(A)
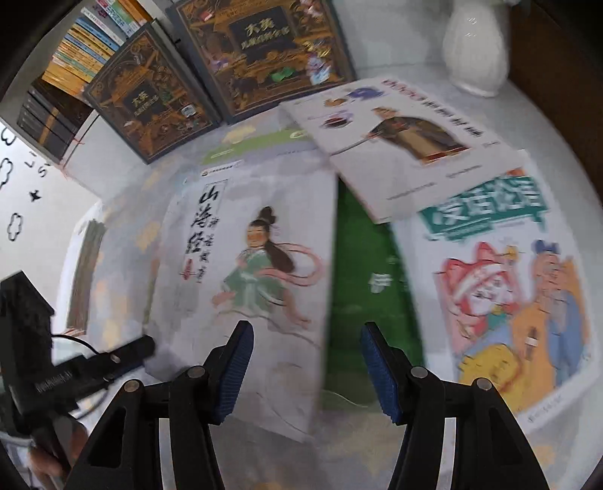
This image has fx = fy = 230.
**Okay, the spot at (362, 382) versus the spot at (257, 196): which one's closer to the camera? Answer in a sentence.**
Looking at the spot at (362, 382) and the spot at (257, 196), what sits nearer the lens is the spot at (362, 382).

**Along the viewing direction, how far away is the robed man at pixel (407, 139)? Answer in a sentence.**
In this image, the depth of the robed man at pixel (407, 139) is roughly 15.3 centimeters.

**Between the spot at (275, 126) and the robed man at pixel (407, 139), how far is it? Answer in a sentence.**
The robed man at pixel (407, 139) and the spot at (275, 126) are 16.3 centimeters apart.

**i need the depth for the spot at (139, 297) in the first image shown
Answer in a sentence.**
From where the picture was taken, the spot at (139, 297) in the first image shown is about 22.1 centimeters away.

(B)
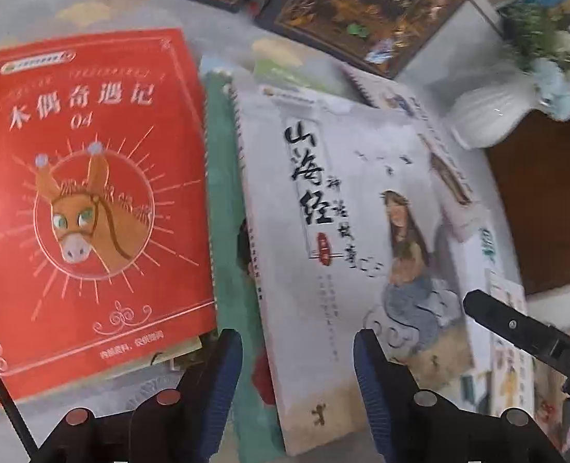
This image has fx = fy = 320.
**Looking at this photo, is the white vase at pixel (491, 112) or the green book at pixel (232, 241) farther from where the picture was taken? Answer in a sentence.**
Of the white vase at pixel (491, 112) and the green book at pixel (232, 241), the one sitting further away is the white vase.

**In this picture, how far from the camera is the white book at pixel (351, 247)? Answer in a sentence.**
Along the camera's viewing axis, the white book at pixel (351, 247) is 18.4 centimeters out.

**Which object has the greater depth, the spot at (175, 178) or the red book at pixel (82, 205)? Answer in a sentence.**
Between the spot at (175, 178) and the red book at pixel (82, 205), the greater distance from the camera belongs to the spot at (175, 178).

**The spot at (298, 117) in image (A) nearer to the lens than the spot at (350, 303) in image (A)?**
nope

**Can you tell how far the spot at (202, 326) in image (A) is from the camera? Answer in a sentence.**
Seen from the camera, the spot at (202, 326) in image (A) lies at a depth of 15.4 centimeters.

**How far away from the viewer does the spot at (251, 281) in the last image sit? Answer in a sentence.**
The spot at (251, 281) in the last image appears at a camera distance of 15.1 centimeters.

